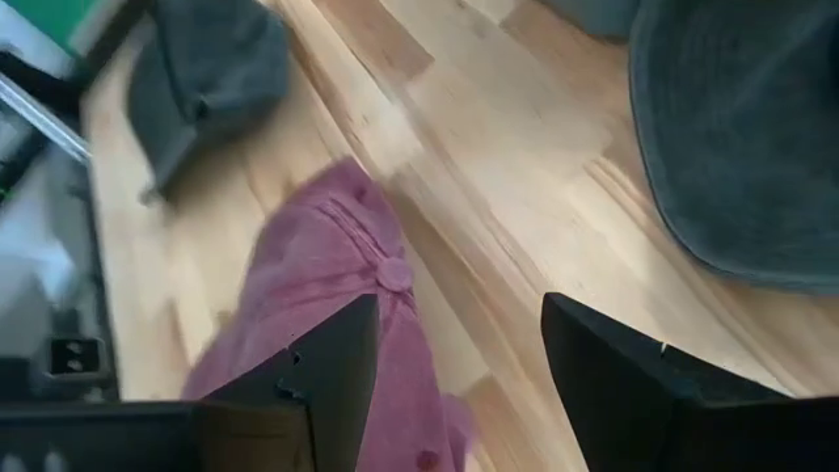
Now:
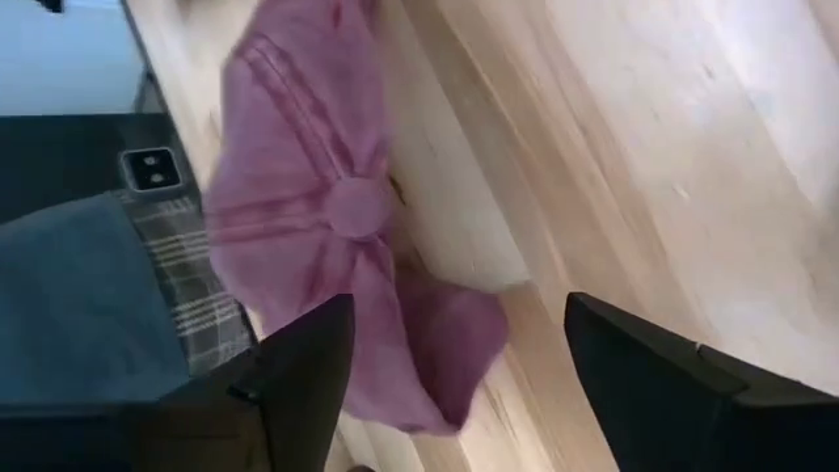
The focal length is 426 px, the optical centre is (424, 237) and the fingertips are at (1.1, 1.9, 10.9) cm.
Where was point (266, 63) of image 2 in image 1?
[326, 205]
